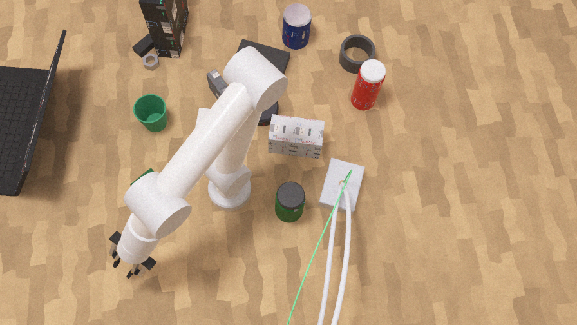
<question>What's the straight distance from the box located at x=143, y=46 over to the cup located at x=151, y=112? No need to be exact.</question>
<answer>0.2m</answer>
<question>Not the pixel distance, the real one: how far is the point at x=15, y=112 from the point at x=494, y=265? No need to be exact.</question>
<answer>1.2m</answer>
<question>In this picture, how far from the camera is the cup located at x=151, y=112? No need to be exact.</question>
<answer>1.3m</answer>
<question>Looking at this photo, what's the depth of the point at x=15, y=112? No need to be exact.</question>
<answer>1.3m</answer>
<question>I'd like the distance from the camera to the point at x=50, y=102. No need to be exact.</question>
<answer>1.3m</answer>
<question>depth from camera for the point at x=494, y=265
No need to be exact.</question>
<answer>1.2m</answer>
